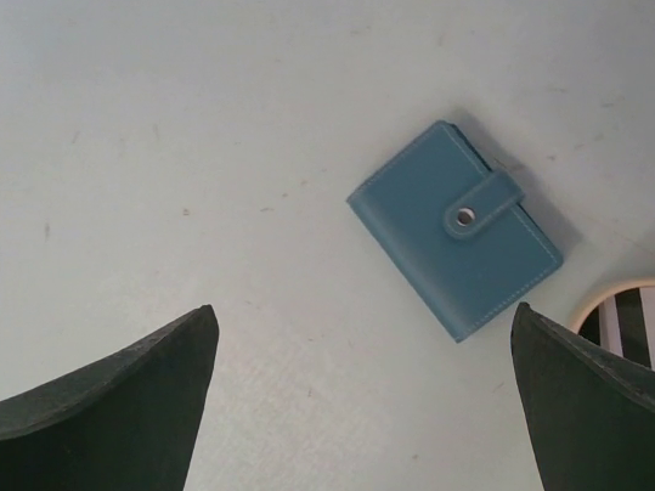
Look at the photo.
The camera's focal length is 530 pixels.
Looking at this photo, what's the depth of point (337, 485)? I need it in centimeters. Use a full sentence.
The z-distance from the camera to point (337, 485) is 32.6 cm.
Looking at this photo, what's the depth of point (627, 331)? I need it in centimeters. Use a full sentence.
The z-distance from the camera to point (627, 331) is 25.4 cm.
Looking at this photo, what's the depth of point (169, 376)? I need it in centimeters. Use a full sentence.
The z-distance from the camera to point (169, 376) is 11.4 cm.
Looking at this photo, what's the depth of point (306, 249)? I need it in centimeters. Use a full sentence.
The z-distance from the camera to point (306, 249) is 33.1 cm.
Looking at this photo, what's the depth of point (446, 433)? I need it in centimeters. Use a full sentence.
The z-distance from the camera to point (446, 433) is 30.3 cm.
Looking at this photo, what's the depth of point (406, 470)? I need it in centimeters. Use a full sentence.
The z-distance from the camera to point (406, 470) is 31.1 cm.
